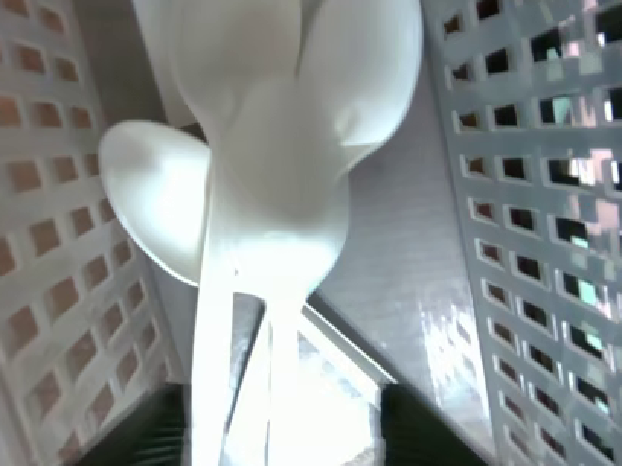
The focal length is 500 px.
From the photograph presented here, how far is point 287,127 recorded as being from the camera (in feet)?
0.421

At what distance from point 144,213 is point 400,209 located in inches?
3.24

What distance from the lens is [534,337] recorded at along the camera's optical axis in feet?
0.463

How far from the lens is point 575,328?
122mm

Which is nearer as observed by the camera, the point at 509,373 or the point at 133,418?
the point at 133,418

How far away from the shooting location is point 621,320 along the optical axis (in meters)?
0.106

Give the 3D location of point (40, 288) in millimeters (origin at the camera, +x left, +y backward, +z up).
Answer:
(54, -95, -11)

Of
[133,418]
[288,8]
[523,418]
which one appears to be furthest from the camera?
[523,418]

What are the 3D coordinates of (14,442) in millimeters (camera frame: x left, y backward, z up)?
(50, -80, -35)

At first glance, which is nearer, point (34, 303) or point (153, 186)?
point (34, 303)

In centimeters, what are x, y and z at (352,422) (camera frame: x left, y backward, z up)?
(-1.5, -17.9, -6.8)

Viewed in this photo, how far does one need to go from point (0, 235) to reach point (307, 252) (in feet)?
0.225

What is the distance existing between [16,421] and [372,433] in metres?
0.130

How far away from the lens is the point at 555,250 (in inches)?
4.83

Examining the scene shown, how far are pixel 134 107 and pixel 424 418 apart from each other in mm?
124

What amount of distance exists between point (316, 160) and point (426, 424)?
0.244ft

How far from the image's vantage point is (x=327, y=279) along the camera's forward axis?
16.8 cm

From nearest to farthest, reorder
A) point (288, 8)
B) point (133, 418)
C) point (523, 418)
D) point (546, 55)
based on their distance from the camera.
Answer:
point (133, 418), point (546, 55), point (288, 8), point (523, 418)

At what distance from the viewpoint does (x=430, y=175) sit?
0.543 feet

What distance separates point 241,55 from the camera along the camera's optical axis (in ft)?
0.424

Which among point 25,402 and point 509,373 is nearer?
point 25,402

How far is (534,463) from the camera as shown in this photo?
161mm

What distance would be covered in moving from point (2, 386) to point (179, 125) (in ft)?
0.315
